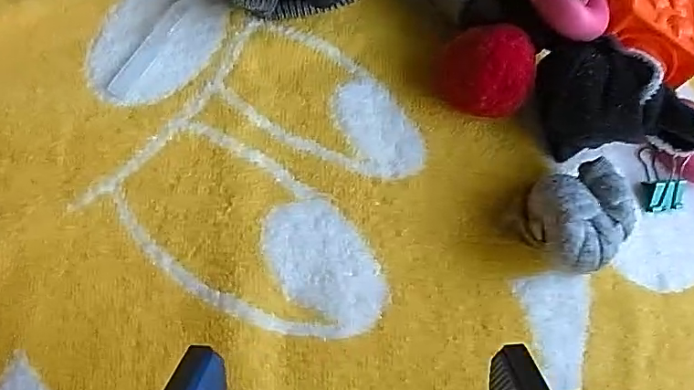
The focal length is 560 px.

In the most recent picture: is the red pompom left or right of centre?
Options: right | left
right
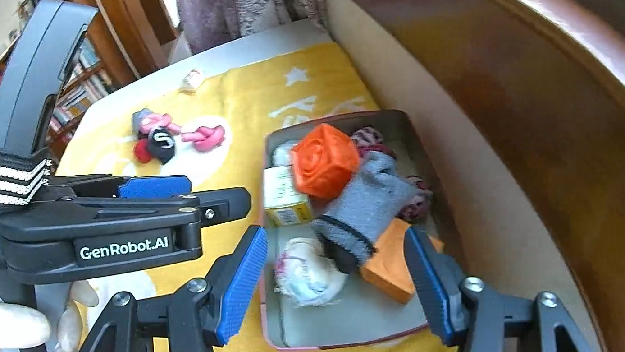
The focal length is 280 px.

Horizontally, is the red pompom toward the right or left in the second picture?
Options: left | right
left
